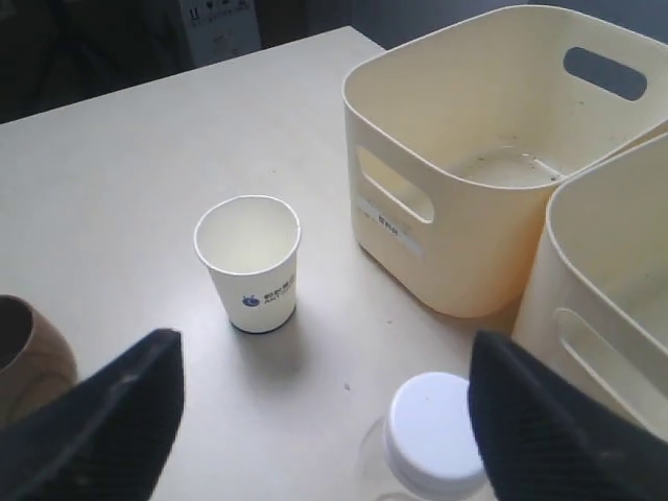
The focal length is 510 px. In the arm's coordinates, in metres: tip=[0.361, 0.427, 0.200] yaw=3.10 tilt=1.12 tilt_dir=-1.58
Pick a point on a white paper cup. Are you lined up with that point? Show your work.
White paper cup: pixel (246, 237)
Going straight down, the gripper lands: below the picture
Offset right in the picture: about -0.071 m
Offset up in the picture: about 0.199 m
Picture right, in the arm's axes = (cos(yaw), sin(yaw)) = (cos(3.10), sin(3.10)) = (-0.999, 0.042)
Picture up, in the arm's axes = (-sin(yaw), cos(yaw)) = (-0.042, -0.999)
Move = offset right * picture right + offset up * picture up = -0.071 * (-0.999, 0.042) + 0.199 * (-0.042, -0.999) = (0.063, -0.202) m
Goal = tip + move = (0.361, 0.427) + (0.063, -0.202) = (0.424, 0.225) m
Distance to move = sqrt(0.063^2 + (-0.202)^2) = 0.212 m
Lined up (within 0.02 m)? 0.212 >= 0.02, so no
